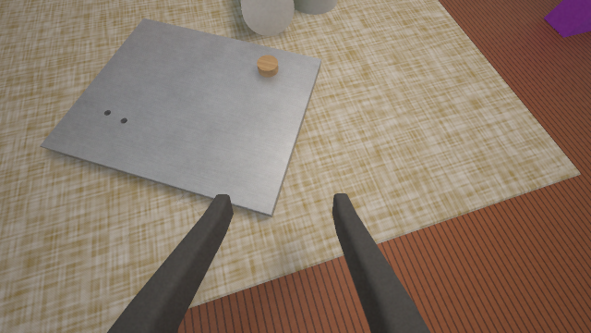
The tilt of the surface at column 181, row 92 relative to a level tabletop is 0°.
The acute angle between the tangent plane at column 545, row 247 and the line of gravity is 90°.
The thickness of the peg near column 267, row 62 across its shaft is 0.02 m.
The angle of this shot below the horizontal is 69°.
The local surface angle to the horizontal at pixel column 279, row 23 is 90°.
